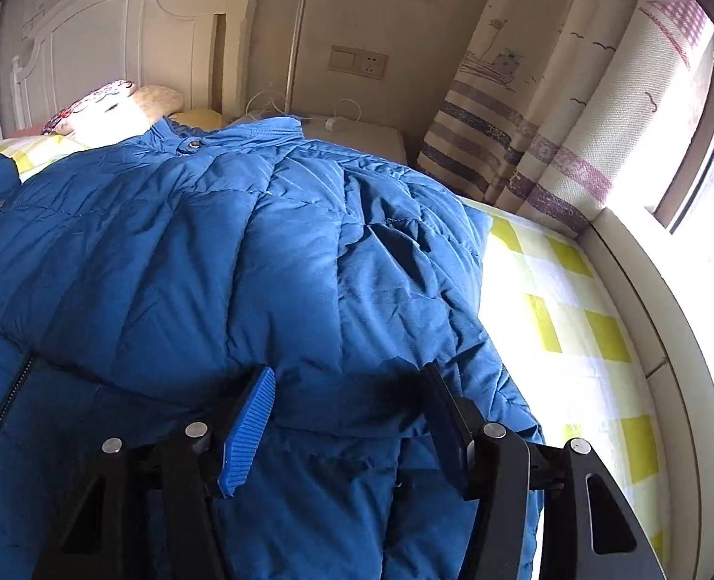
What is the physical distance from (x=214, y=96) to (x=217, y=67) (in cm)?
10.9

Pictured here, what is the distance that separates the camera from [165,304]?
0.113 m

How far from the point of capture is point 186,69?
70.3 centimetres

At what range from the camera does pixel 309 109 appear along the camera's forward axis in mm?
862

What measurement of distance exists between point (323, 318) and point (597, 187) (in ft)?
1.152

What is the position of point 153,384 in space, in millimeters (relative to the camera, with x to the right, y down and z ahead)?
(-80, 37, 96)

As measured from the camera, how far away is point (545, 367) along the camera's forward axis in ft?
0.570

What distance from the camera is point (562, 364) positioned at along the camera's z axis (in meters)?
0.178

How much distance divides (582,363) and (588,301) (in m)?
0.091

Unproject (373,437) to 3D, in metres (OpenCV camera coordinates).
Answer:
(0.006, 0.055, 0.106)

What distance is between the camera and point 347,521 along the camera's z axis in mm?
80

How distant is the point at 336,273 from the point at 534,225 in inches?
11.55

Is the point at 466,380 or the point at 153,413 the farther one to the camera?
the point at 466,380

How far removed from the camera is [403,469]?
99 mm

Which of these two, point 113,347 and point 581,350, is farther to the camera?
point 581,350

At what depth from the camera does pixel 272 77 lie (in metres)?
0.776

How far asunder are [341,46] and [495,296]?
90.8 cm

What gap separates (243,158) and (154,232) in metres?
0.093

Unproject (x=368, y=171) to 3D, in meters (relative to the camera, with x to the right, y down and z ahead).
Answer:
(0.009, -0.091, 0.221)

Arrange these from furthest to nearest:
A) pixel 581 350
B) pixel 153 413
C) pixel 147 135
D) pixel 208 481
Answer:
pixel 147 135 > pixel 581 350 > pixel 153 413 > pixel 208 481

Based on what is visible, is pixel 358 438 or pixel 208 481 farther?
pixel 358 438

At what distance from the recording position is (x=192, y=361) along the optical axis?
10.6cm

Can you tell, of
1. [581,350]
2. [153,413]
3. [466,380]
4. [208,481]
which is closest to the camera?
[208,481]
